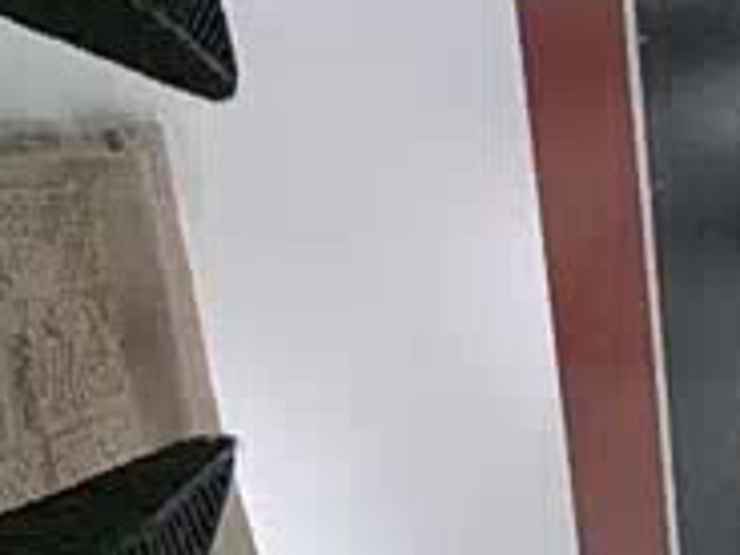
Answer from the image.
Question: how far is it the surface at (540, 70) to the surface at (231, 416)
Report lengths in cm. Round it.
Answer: Roughly 215 cm

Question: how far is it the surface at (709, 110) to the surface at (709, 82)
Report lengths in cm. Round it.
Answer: Roughly 12 cm

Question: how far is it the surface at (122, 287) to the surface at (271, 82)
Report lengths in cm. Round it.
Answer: Roughly 8 cm

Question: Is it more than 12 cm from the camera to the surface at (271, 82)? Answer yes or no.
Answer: Yes

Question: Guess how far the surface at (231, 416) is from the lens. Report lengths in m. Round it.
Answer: Roughly 0.26 m

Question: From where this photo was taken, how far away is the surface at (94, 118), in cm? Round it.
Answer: Roughly 22 cm

